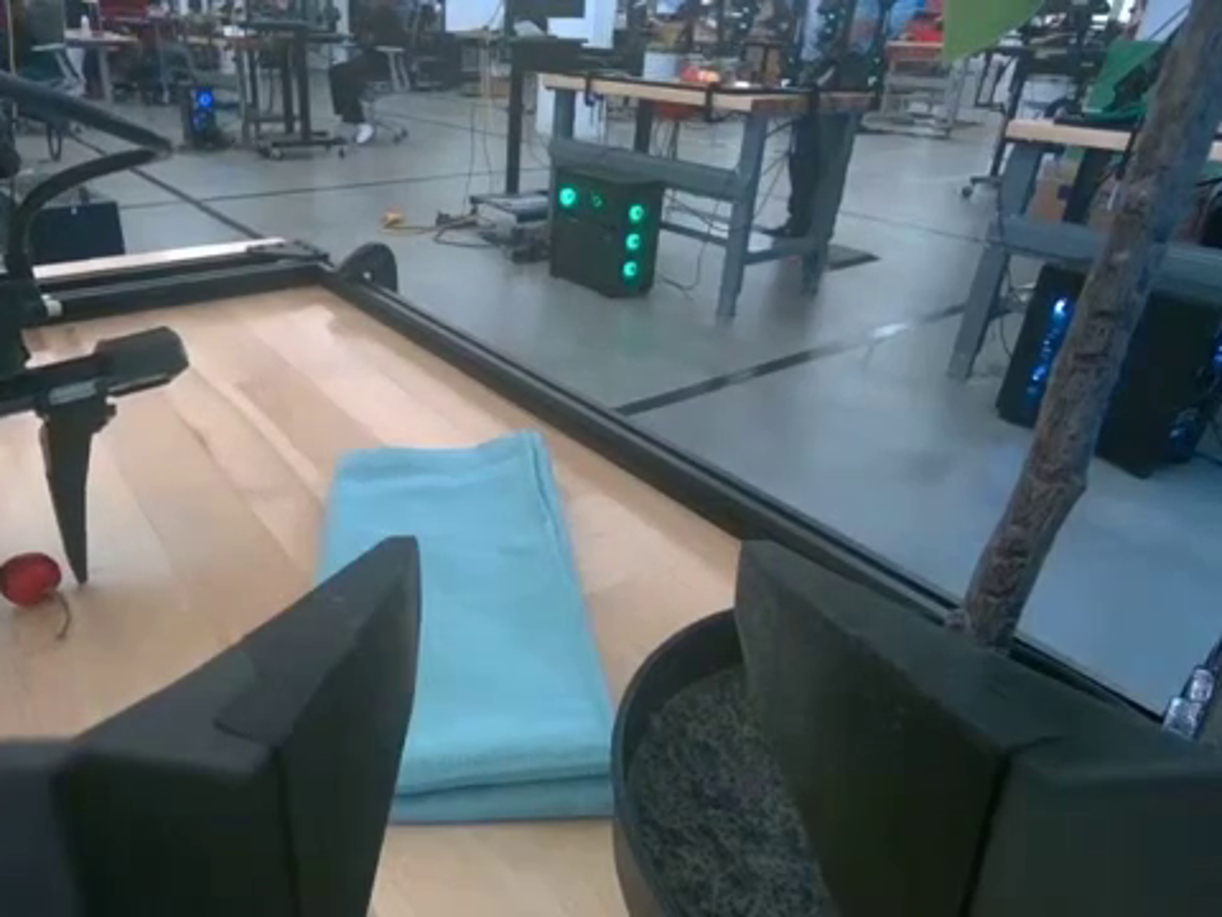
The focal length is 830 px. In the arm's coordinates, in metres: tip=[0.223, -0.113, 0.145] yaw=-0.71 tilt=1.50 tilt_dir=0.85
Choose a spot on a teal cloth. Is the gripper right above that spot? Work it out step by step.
Teal cloth: pixel (505, 760)
Going straight down, the gripper lands: below the image
Offset right in the image ≈ -0.004 m
Offset up in the image ≈ 0.117 m
Image right, in the arm's axes = (cos(yaw), sin(yaw)) = (cos(-0.71), sin(-0.71)) = (0.758, -0.652)
Image up, in the arm's axes = (-sin(yaw), cos(yaw)) = (0.652, 0.758)
Move = offset right × image right + offset up × image up = -0.004 × (0.758, -0.652) + 0.117 × (0.652, 0.758) = (0.073, 0.091) m
Goal = tip + move = (0.223, -0.113) + (0.073, 0.091) = (0.296, -0.022) m
Distance to move = √(0.073² + 0.091²) = 0.117 m
Lined up (within 0.02 m)? 0.117 ≥ 0.02, so no
